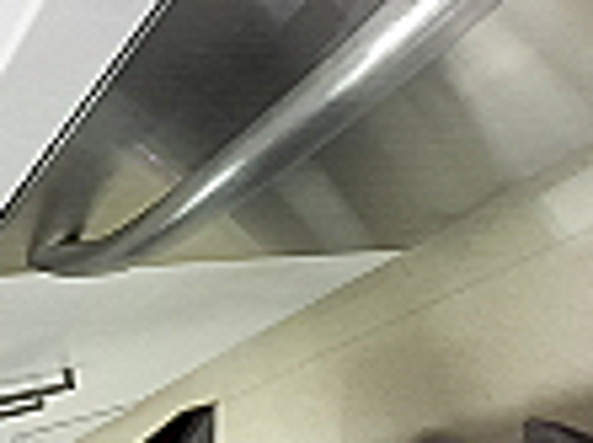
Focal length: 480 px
* **the spot at (414,440) distance from lens:** 966 mm
* **est. distance the spot at (488,258) to the spot at (387,317):** 245 mm
* **more distant: the spot at (574,194) or the spot at (387,317):** the spot at (387,317)
* **the spot at (130,24) distance from viewpoint:** 193 mm
* **point-to-point distance the spot at (574,194)–the spot at (414,440):** 560 mm
* **the spot at (408,402) observed depth:** 977 mm
* **proximity winner the spot at (227,162) vs the spot at (488,258):** the spot at (227,162)
